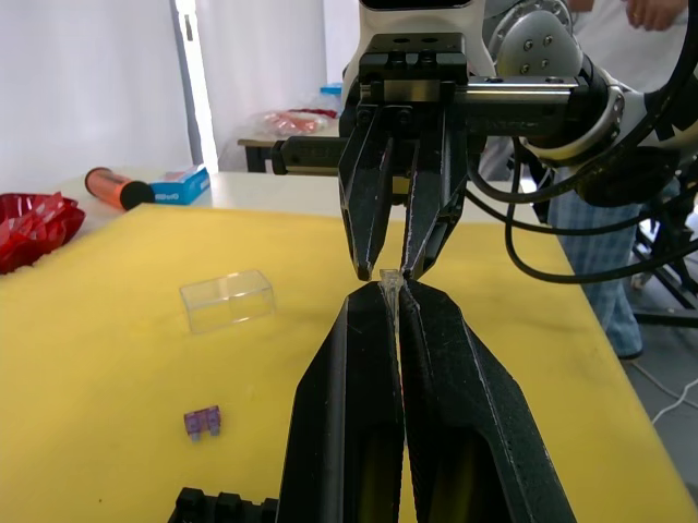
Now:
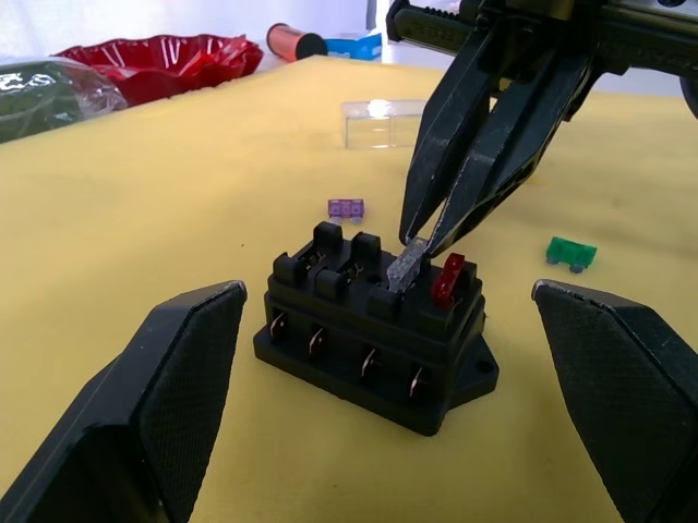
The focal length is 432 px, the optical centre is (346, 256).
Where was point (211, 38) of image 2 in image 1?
[19, 197]
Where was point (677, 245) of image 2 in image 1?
hidden
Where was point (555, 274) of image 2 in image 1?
hidden
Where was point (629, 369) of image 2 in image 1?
on the gripper
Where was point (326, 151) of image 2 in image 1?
[172, 342]
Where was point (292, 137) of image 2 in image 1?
[134, 328]
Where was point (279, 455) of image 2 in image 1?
out of view
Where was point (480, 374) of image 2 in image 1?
out of view
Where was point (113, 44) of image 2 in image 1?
out of view
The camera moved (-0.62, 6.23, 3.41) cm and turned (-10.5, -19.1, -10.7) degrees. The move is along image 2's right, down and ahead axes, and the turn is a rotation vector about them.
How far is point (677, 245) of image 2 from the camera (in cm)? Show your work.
In image 1: hidden, so can't triangulate
Depth: about 20.0 cm
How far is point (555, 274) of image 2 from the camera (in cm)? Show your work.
In image 1: hidden, so can't triangulate
Depth: about 18.3 cm
